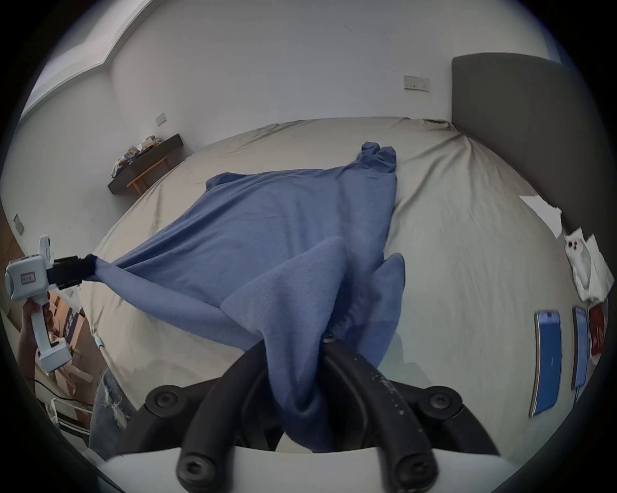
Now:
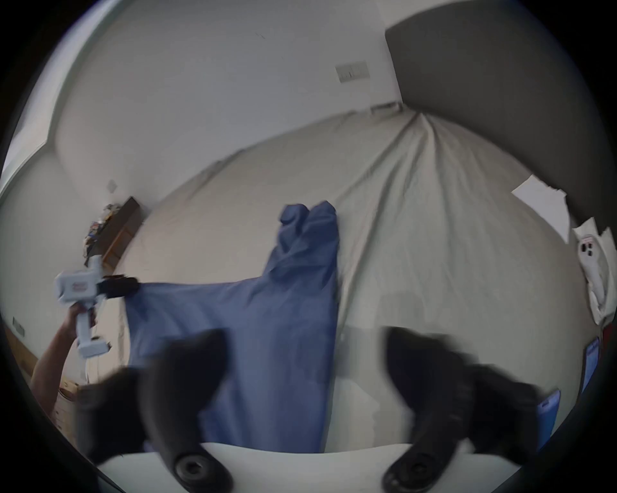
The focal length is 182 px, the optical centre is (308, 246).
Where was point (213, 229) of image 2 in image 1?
[286, 161]
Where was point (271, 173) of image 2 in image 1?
[340, 139]
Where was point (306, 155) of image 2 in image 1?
[370, 135]
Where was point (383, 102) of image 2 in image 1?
[435, 119]
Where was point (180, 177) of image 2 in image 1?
[234, 129]
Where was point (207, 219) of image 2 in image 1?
[277, 156]
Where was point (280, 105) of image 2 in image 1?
[347, 93]
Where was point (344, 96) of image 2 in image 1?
[403, 102]
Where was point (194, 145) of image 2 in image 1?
[258, 104]
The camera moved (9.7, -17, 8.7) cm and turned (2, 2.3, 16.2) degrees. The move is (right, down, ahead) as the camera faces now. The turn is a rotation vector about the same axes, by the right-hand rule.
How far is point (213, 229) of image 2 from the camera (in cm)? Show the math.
Match in image 1: (286, 161)
Lens distortion: too large to triangulate
Estimated depth ≈ 44.7 cm
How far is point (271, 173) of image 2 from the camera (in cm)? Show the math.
Match in image 1: (340, 139)
Lens distortion: too large to triangulate
Estimated depth ≈ 54.5 cm
